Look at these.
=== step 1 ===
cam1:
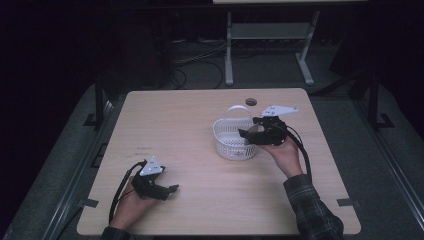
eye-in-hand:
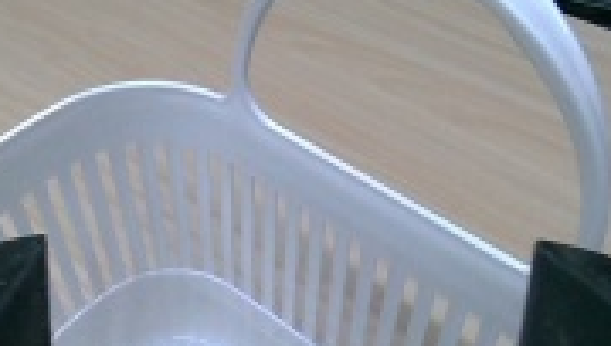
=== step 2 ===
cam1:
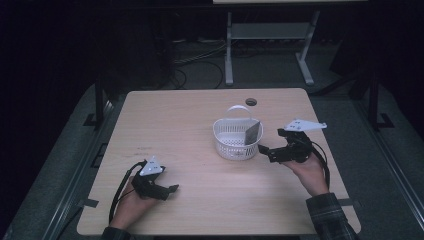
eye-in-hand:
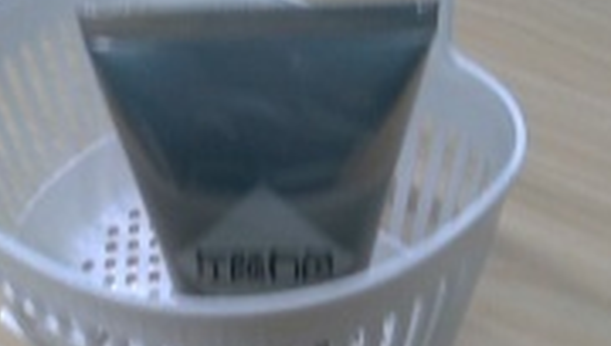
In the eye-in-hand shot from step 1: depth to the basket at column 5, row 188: 18 cm.
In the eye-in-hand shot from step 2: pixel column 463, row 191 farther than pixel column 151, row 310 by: 7 cm.
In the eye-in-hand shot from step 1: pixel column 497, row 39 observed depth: 40 cm.
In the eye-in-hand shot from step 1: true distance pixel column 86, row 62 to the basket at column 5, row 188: 21 cm.
